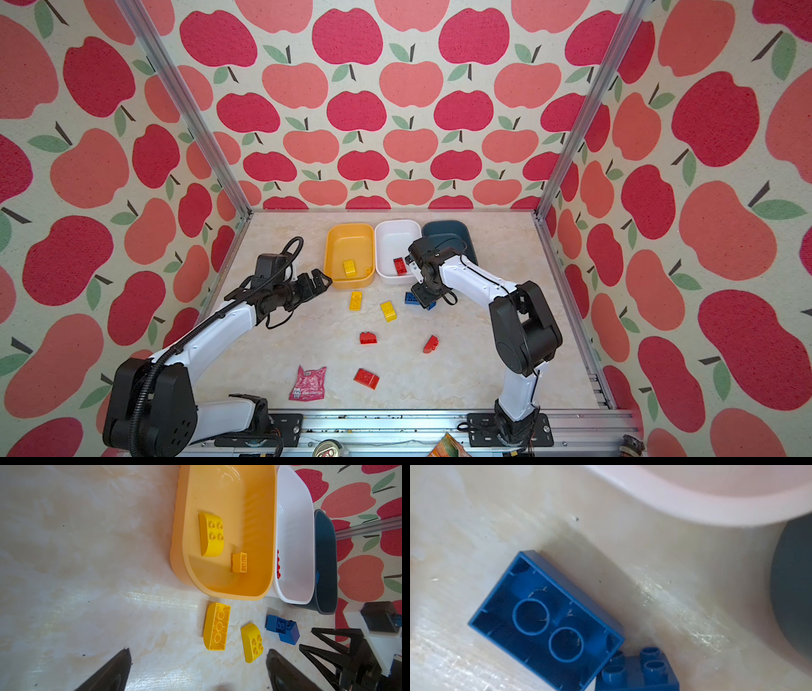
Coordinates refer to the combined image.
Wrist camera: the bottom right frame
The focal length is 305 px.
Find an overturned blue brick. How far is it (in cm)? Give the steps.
Location: (545, 625)
Opposite edges: (496, 584), (604, 664)
Apparent size = √((604 − 496)² + (664 − 584)²) = 134 px
True size ≈ 4.8 cm
Distance = focal length × true size / apparent size = 305 × 4.8 / 134 = 10.9 cm
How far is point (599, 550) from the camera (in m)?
0.129
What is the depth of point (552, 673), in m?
0.118
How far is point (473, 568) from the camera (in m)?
0.126
